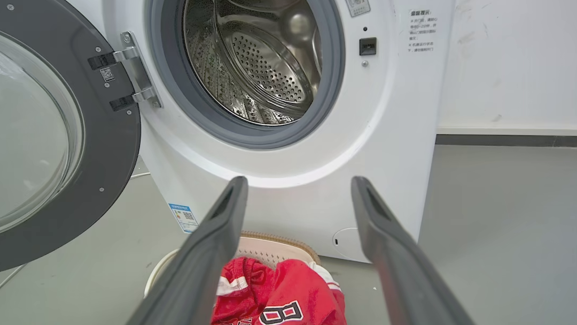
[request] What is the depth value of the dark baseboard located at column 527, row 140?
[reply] It's about 87.7 cm away.
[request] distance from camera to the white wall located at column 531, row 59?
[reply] 75.6 cm, roughly.
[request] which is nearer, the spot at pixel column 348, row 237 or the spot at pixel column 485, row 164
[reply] I'd say the spot at pixel column 348, row 237.
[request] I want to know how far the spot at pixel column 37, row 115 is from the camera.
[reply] 39.1 cm.
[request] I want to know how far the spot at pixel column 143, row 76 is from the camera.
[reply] Looks like 50.3 cm.
